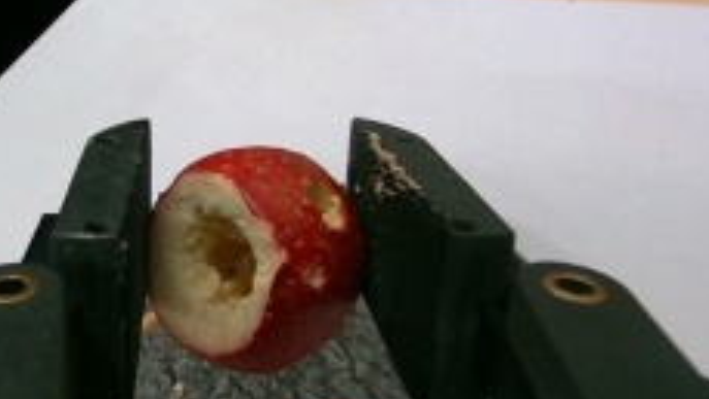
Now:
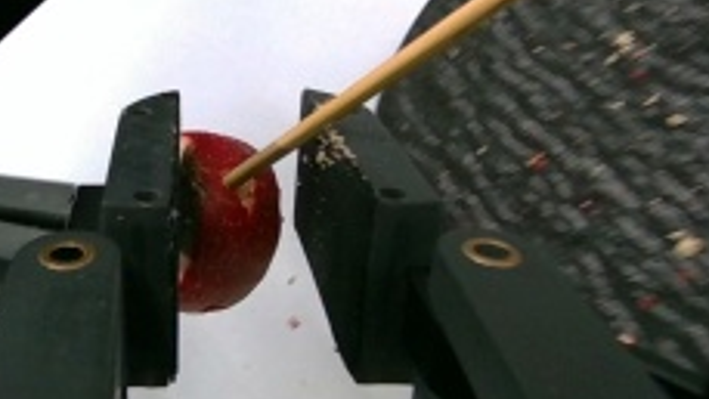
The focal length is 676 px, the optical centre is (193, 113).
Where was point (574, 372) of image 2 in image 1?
on the gripper
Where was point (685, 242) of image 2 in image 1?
out of view
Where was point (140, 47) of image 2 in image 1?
out of view
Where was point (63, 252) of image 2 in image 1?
on the gripper
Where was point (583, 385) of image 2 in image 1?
on the gripper
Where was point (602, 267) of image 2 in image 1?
out of view
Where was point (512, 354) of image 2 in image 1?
on the gripper
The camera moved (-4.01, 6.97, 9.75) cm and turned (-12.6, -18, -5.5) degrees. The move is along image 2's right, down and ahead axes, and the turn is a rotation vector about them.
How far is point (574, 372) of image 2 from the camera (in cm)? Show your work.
Match in image 1: it moves with the camera, so can't triangulate
Estimated depth: about 5.3 cm
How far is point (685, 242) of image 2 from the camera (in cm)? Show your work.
Match in image 1: out of view, so can't triangulate
Estimated depth: about 14.1 cm
